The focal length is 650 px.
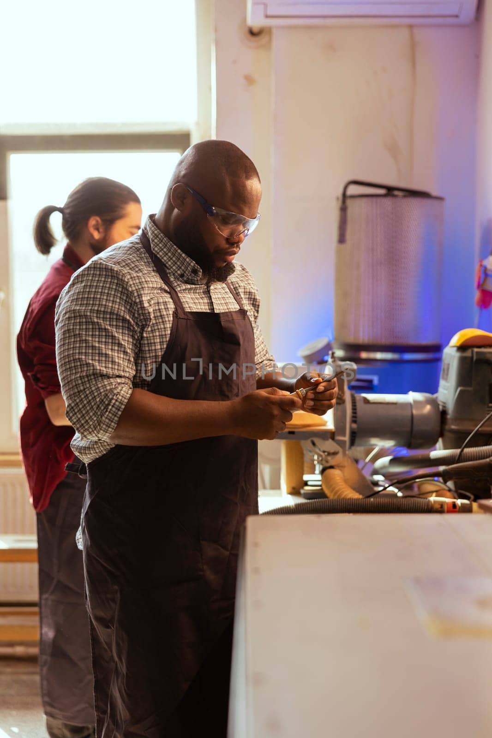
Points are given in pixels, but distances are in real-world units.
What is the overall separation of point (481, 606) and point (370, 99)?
8.02ft

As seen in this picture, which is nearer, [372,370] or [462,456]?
[462,456]

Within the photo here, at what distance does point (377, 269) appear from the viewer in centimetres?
242

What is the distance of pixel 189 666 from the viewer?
1.24 meters

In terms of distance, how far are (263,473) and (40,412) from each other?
1.19 m

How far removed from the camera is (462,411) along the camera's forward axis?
71.9 inches

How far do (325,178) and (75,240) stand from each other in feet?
3.98

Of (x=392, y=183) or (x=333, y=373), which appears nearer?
(x=333, y=373)

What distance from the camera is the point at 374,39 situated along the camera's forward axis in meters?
2.66

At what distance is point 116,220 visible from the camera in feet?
6.53

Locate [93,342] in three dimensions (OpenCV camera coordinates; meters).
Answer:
(-0.28, -0.05, 1.19)

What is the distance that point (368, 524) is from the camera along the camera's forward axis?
937 mm

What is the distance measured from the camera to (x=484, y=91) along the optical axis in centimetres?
260

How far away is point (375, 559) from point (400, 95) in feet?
7.81

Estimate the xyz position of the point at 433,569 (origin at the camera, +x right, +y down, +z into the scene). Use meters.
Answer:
(0.22, 0.24, 0.78)

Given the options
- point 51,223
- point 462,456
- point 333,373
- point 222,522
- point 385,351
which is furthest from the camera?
point 51,223

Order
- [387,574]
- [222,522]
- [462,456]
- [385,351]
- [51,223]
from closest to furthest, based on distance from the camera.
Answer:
[387,574]
[222,522]
[462,456]
[385,351]
[51,223]

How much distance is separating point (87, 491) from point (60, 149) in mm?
2383

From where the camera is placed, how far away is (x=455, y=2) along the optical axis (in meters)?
2.53

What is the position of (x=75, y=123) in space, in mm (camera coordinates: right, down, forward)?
(-831, -1201, 3195)

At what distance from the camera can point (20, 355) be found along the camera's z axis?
6.43 feet

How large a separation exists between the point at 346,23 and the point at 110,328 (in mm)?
2045

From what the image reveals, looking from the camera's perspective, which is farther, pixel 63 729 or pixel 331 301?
pixel 331 301
